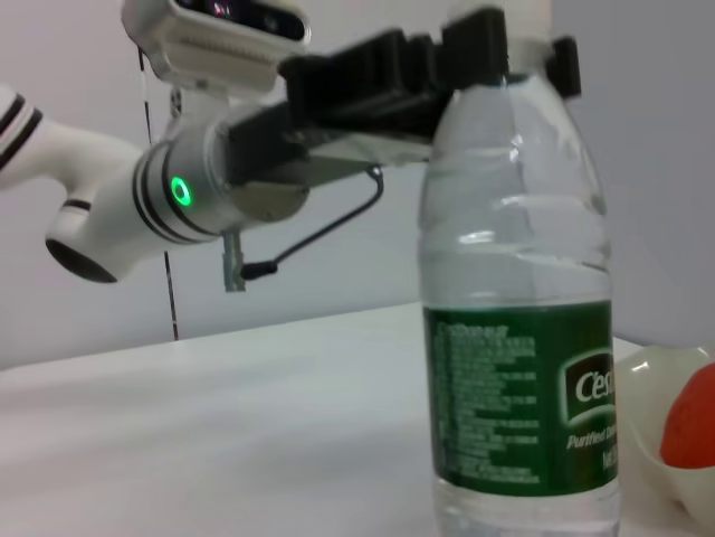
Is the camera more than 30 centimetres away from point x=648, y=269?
yes
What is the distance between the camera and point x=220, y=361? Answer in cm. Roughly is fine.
71 centimetres
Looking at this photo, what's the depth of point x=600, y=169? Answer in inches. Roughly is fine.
27 inches
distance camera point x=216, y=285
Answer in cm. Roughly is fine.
82 centimetres
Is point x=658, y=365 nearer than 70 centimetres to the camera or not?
yes
